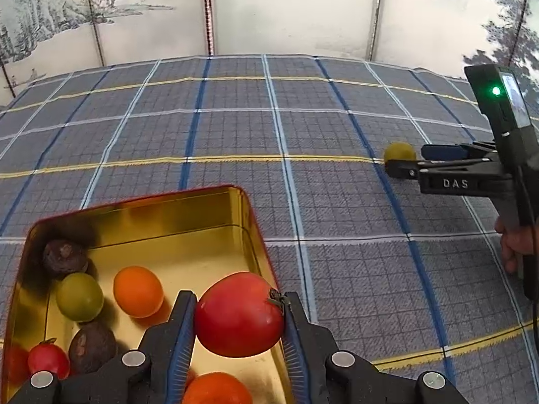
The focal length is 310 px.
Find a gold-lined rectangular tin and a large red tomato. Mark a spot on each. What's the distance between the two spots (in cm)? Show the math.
Gold-lined rectangular tin: pixel (155, 216), depth ≈ 23.8 cm
Large red tomato: pixel (239, 313), depth ≈ 10.6 cm
Difference in the image plane ≈ 7.4 cm
Depth difference = 23.8 - 10.6 = 13.2 cm
Distance = sqrt(difference in the image plane^2 + depth difference^2) = sqrt(7.4^2 + 13.2^2) = 15.1 cm
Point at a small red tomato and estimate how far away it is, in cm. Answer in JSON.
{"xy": [48, 358], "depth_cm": 16.2}
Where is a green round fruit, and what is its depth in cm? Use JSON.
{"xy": [79, 296], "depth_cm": 19.1}
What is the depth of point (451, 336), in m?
0.187
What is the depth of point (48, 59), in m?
0.973
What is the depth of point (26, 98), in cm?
51.0
